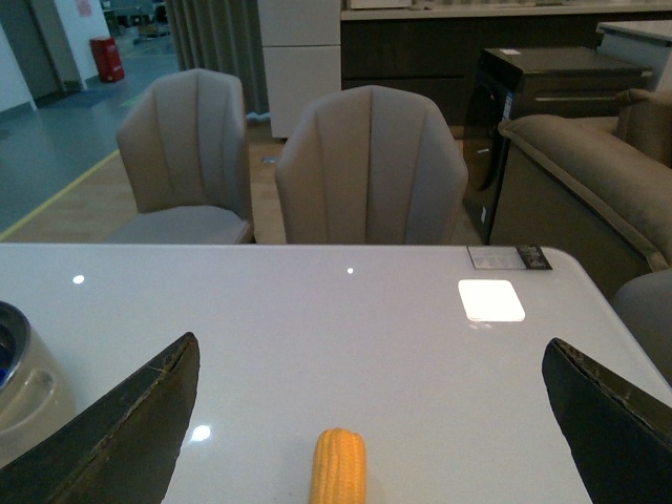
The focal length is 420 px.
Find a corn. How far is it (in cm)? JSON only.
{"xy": [339, 459], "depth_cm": 37.9}
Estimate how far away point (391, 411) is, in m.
0.501
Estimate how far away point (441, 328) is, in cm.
63.2
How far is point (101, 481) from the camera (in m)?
0.065
